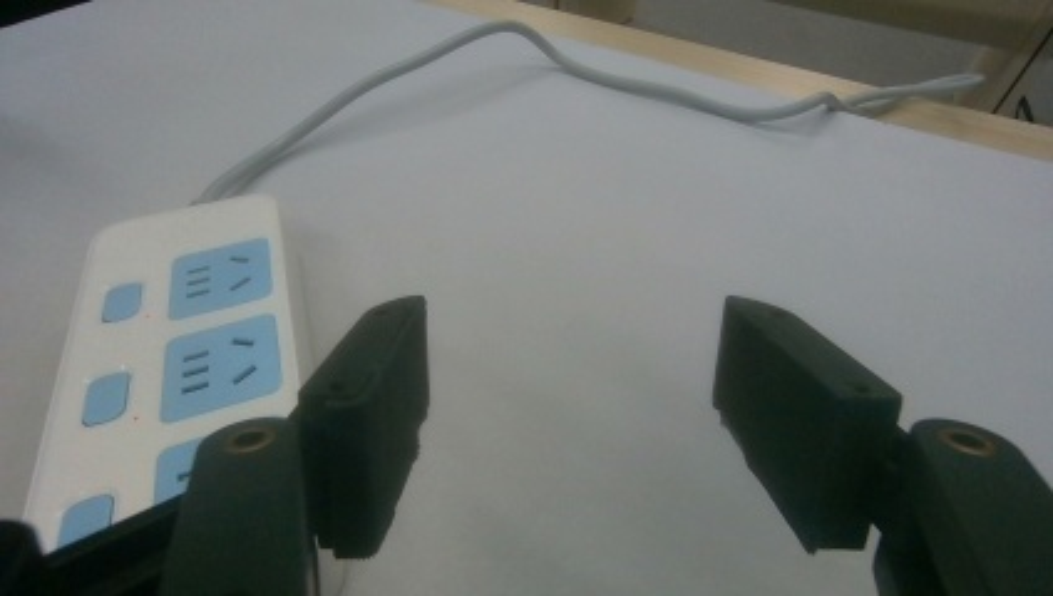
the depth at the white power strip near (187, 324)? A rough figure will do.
It's about 0.18 m away.

